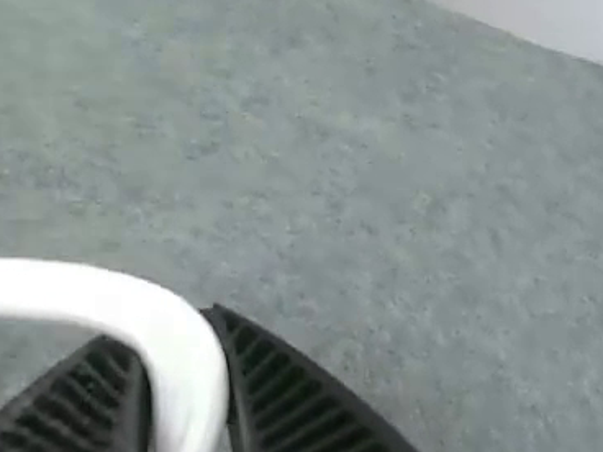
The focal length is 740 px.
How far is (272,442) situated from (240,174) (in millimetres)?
343

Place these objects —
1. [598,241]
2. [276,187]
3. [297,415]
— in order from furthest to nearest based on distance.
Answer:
[598,241] > [276,187] > [297,415]

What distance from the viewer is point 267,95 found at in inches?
18.57

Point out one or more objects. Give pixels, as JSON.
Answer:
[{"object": "white strap", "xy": [38, 297]}]

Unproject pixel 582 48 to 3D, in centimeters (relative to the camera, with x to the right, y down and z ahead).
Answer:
(27.1, -17.3, 74.7)

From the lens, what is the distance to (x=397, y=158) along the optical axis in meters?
0.49

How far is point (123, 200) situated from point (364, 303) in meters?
0.15

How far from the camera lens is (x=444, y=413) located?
42.5cm

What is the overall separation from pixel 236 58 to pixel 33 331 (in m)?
0.22

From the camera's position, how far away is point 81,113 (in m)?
0.41

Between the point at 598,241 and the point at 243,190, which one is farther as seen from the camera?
the point at 598,241

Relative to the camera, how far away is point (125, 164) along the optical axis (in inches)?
16.00

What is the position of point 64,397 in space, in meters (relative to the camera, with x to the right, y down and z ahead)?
(-0.034, 0.024, 0.105)

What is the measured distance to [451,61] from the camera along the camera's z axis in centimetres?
56.1

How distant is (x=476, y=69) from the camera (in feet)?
1.86

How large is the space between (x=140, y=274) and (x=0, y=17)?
17.3 cm

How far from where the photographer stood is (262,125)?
0.46 meters

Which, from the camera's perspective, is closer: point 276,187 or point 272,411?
point 272,411
